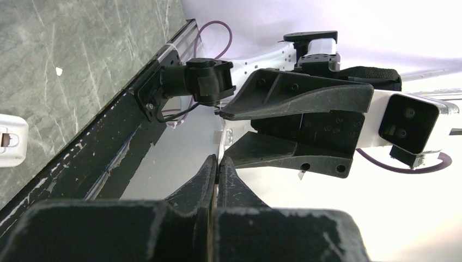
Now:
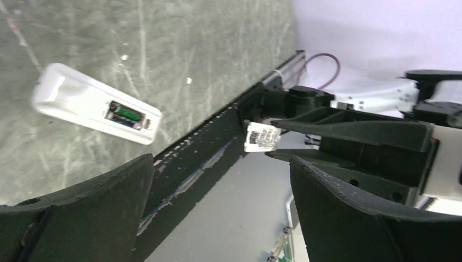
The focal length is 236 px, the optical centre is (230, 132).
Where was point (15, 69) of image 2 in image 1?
out of view
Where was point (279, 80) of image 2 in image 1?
[175, 54]
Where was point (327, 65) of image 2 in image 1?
[220, 33]
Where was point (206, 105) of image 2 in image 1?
[93, 97]
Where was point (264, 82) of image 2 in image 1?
[159, 59]
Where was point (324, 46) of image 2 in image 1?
[214, 13]
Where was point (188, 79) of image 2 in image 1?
[57, 69]
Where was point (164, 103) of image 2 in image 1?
[29, 107]
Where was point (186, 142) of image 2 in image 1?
[77, 146]
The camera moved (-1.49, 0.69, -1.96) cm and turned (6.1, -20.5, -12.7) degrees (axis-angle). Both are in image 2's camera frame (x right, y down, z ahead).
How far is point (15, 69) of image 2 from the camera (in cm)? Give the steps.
Same point in image 1: out of view, so can't triangulate
Depth ≈ 20.0 cm
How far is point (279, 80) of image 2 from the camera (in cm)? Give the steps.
Same point in image 1: (175, 54)
Lens distortion: small
Corrected for the turn = (175, 54) rotated by (-6.1, 20.5, 12.7) degrees = (275, 81)
Shift in x = 275 - 279 = -4 px, too small to triangulate
Depth ≈ 59.9 cm
